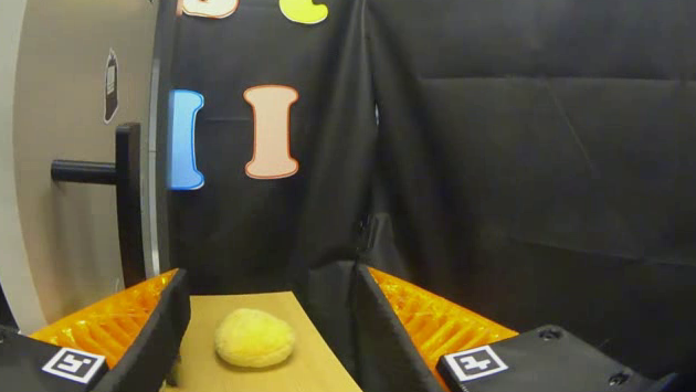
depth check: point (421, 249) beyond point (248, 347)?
yes
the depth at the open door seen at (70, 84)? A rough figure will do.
115 mm
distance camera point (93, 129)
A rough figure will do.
155 mm
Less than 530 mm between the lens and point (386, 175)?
no
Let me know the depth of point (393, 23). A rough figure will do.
865 mm
